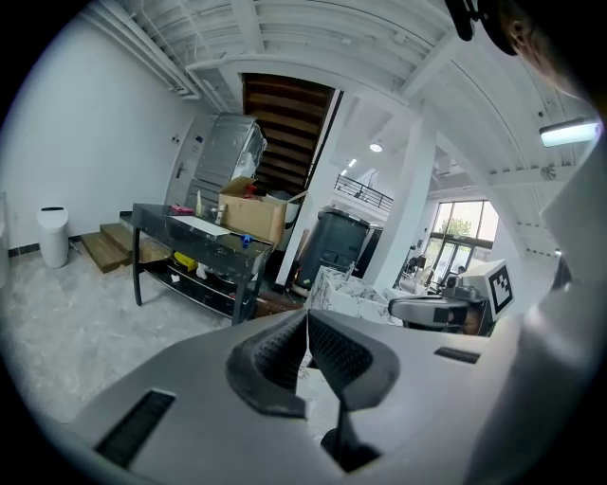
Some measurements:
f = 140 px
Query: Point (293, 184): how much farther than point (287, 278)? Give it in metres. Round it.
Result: 1.5 m
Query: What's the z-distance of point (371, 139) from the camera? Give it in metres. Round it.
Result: 5.0 m
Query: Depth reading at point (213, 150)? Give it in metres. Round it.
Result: 1.2 m
